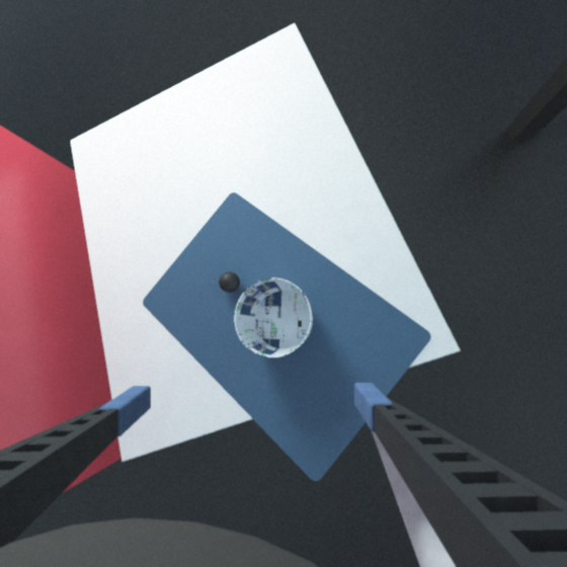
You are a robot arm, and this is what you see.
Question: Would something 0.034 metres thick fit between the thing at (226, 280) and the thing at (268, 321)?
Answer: yes

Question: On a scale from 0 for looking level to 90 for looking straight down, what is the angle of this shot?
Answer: 74°

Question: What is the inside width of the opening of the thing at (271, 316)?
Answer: 0.129 metres

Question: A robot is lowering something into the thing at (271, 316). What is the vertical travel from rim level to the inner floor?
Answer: 0.087 metres

